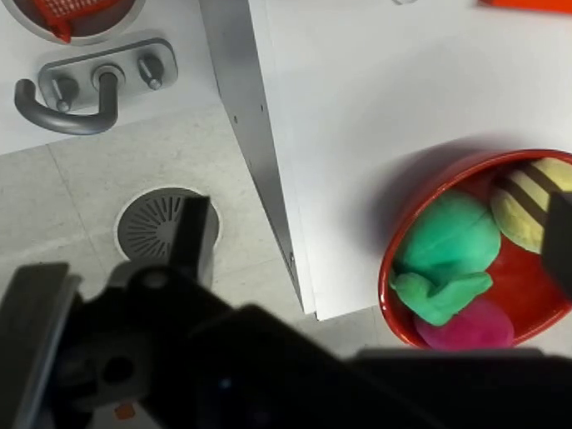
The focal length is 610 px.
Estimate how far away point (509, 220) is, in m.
0.34
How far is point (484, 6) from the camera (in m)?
0.36
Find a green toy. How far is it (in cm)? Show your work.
Location: (450, 245)
Edges: (407, 306), (489, 211)
Apparent span = sqrt((489 - 407)**2 + (306 - 211)**2) = 125 px
True span ~ 7.6 cm
Depth = focal length * true span / apparent span = 610 * 7.6 / 125 = 37.1 cm
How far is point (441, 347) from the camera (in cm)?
37.8
